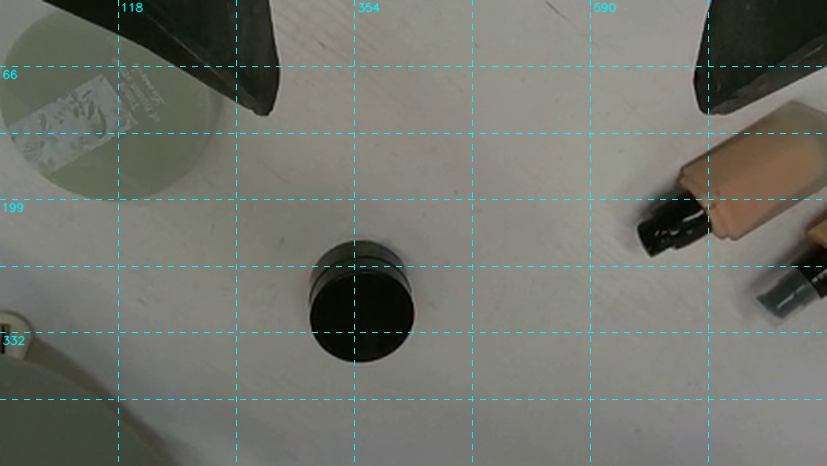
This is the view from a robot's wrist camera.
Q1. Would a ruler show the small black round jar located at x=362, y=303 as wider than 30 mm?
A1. Yes.

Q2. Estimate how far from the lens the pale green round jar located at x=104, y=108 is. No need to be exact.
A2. 281 mm.

